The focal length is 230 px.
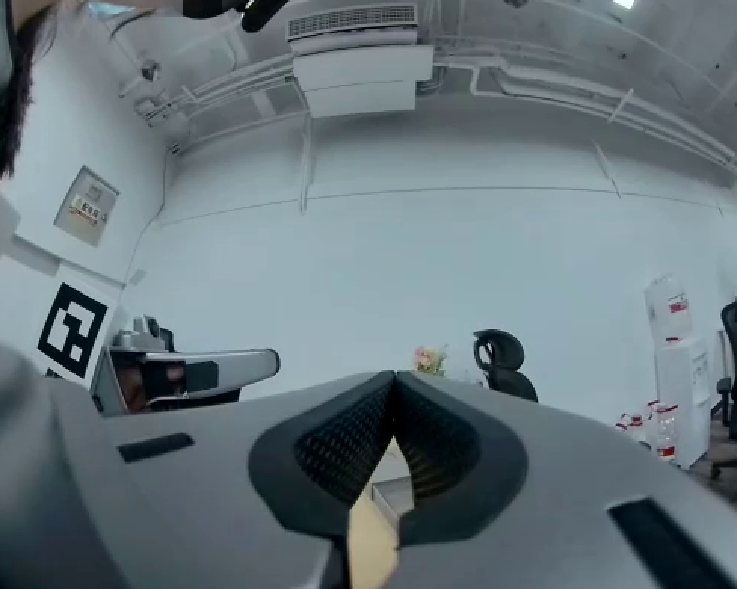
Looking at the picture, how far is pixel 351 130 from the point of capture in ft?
5.565

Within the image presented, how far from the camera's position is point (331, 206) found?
1.510 meters

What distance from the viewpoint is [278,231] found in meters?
1.535

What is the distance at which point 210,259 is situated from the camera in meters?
1.595

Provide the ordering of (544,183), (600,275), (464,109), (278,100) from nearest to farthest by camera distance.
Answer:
1. (600,275)
2. (544,183)
3. (464,109)
4. (278,100)

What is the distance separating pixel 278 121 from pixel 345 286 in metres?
1.766

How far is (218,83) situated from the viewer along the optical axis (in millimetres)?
1315

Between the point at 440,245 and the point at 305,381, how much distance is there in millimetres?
1121

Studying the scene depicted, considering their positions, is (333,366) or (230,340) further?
(230,340)

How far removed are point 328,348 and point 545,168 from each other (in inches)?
81.37

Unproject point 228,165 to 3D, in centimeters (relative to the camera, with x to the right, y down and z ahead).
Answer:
(-135.9, -115.8, 180.0)

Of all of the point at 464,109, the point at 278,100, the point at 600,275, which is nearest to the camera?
the point at 600,275

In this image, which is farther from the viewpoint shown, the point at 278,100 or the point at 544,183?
the point at 278,100

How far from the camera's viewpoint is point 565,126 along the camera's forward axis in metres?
1.342

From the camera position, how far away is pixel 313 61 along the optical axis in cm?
106.1

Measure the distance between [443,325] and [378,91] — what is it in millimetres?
1697

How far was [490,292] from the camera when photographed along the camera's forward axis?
1.200 meters

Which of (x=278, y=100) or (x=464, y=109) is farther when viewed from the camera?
(x=278, y=100)

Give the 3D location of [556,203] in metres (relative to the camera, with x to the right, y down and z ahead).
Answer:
(1.355, -0.632, 1.224)

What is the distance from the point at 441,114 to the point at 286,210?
161.5 cm

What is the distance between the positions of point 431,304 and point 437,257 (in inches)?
11.37

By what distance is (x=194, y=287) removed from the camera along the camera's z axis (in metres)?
1.567

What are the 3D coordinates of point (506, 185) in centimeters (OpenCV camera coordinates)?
(98.8, -77.5, 132.6)
